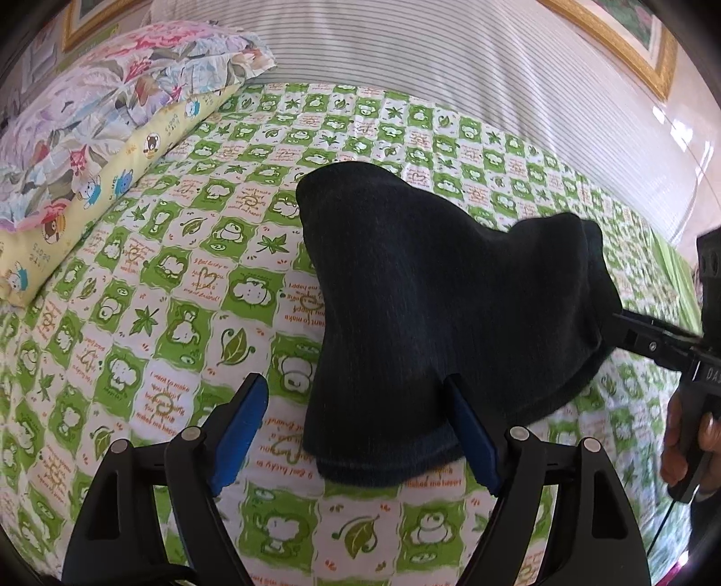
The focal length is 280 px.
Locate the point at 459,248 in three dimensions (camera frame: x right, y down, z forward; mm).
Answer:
(51, -26, 127)

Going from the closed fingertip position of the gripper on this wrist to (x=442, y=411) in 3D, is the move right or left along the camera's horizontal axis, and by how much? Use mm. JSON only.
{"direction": "right", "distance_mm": 35}

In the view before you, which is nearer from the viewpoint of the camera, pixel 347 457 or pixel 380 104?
pixel 347 457

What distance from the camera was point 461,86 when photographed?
0.318m

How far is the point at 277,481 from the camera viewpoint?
0.116 m

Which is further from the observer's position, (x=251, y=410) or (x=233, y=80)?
(x=233, y=80)

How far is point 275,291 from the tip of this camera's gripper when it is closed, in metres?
0.085

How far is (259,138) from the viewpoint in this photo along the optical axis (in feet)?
0.975

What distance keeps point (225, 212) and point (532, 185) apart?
0.408 m

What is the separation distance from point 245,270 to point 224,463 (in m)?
0.148

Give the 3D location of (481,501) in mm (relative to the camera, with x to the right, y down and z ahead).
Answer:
(74, 117, 119)

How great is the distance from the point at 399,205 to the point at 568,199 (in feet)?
1.333

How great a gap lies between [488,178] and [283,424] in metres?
0.371

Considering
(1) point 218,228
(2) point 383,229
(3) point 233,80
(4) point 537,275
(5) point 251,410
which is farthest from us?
(3) point 233,80

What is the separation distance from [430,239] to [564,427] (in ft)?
0.597

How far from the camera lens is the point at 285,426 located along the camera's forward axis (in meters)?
0.134

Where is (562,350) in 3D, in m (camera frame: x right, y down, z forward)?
(0.124, 0.028, 0.130)

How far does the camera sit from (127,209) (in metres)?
0.206

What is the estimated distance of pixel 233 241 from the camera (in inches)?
7.91

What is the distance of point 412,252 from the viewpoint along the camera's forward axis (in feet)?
0.393

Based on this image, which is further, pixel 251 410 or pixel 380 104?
pixel 380 104

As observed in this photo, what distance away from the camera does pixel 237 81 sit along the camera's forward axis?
0.880 ft

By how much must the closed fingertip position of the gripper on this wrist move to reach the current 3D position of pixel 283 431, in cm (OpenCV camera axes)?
(-3.7, 3.3, 0.2)

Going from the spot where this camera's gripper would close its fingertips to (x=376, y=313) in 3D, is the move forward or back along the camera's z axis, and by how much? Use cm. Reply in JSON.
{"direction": "back", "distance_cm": 2.5}

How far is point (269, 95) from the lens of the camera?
0.340 m

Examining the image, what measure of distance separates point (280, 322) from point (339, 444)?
93mm

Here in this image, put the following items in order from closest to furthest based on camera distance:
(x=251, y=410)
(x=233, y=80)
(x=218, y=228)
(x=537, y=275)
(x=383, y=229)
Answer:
1. (x=251, y=410)
2. (x=383, y=229)
3. (x=537, y=275)
4. (x=218, y=228)
5. (x=233, y=80)
